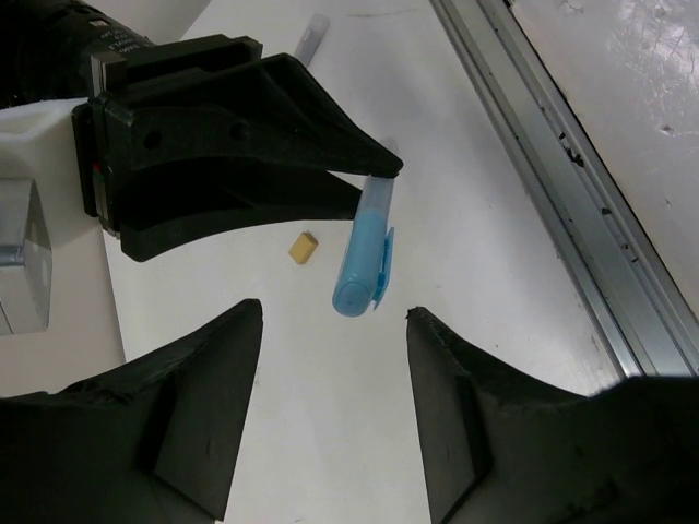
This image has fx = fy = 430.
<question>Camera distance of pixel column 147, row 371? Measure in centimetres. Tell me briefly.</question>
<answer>The distance from the camera to pixel column 147, row 371 is 8.5 centimetres.</answer>
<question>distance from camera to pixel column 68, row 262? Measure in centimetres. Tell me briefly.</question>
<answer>The distance between the lens and pixel column 68, row 262 is 74.9 centimetres.</answer>
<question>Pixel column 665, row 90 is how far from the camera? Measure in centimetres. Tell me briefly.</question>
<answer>The distance from the camera to pixel column 665, row 90 is 31.2 centimetres.</answer>
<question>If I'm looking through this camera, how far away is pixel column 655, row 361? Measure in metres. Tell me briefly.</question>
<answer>The distance from the camera to pixel column 655, row 361 is 0.314 metres.</answer>
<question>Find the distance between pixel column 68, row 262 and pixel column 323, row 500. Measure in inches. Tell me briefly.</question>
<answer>The Euclidean distance from pixel column 68, row 262 to pixel column 323, row 500 measures 23.7 inches.</answer>
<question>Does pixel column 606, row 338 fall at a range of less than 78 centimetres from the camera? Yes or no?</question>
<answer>Yes</answer>
